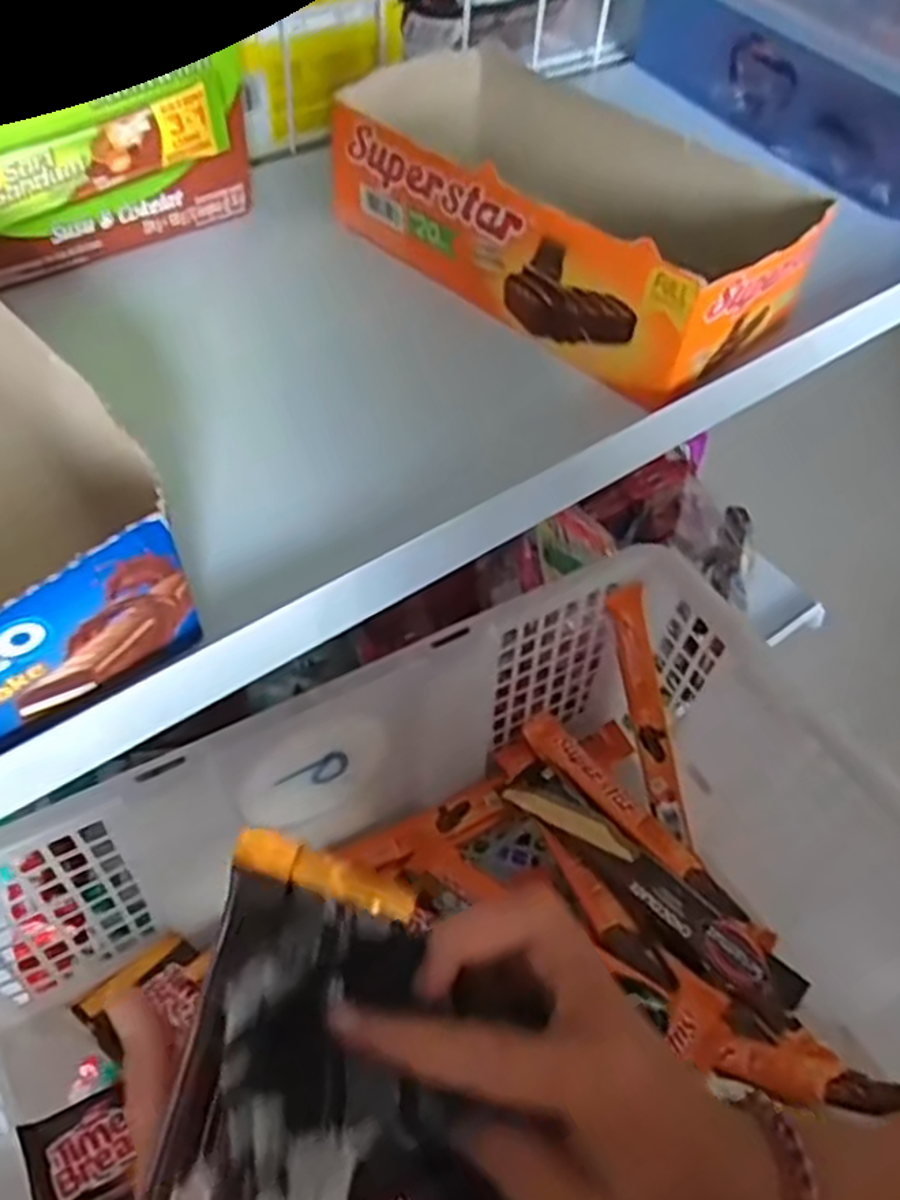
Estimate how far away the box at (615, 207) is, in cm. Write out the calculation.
Endpoints: (333, 103), (791, 311)
Physical size ≈ 24.0 cm
Size in the image = sqrt((791 - 333)^2 + (311 - 103)^2) = 503 px
Focal length ≈ 870 px
Depth = focal length * physical size / size in the image = 870 * 24.0 / 503 = 41.5 cm
